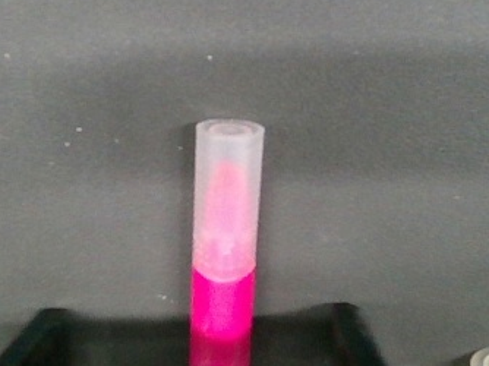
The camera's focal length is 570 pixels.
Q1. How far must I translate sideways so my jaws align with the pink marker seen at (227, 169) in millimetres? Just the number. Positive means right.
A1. +8

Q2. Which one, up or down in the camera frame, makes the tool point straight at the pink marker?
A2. up

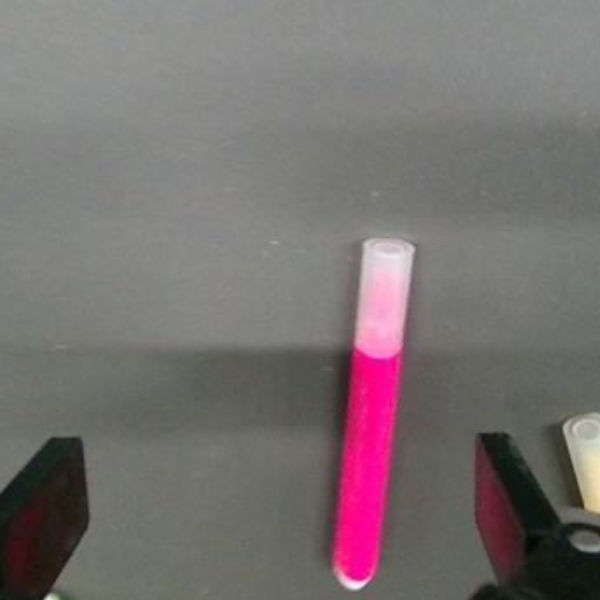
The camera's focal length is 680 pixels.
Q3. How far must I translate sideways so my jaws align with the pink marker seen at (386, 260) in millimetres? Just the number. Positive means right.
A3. +30

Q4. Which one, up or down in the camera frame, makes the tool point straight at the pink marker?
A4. up

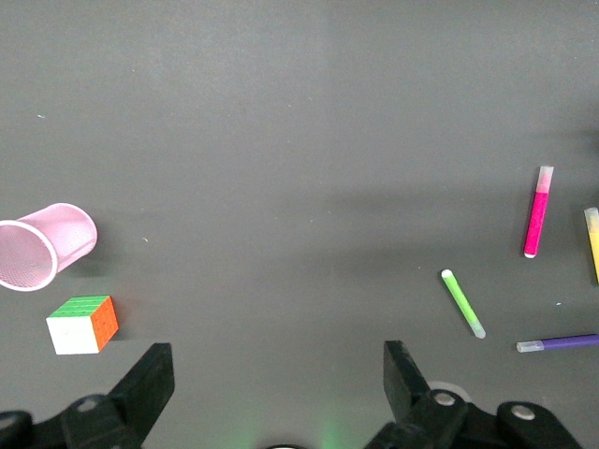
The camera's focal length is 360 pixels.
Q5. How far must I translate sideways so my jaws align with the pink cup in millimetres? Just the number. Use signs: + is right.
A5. -287

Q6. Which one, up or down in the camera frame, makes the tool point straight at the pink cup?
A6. up

